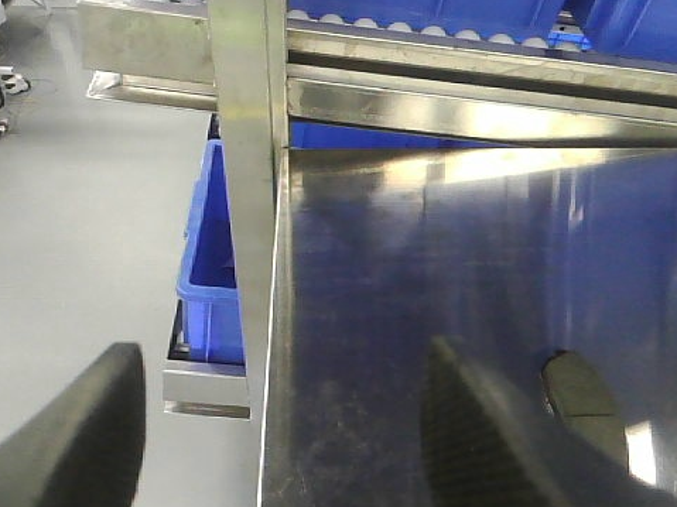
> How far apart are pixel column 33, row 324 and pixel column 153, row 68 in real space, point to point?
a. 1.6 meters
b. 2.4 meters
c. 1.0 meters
c.
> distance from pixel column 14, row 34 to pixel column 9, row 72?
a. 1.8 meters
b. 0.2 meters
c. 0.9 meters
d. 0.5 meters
d.
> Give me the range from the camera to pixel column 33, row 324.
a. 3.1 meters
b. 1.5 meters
b.
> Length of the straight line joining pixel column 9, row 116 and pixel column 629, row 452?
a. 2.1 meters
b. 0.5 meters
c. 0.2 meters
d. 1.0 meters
a.
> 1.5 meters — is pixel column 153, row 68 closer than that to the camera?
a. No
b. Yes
b.
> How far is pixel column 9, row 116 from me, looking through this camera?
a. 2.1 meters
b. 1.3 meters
a.
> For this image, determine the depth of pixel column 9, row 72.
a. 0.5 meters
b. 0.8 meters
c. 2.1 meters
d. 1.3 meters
c.
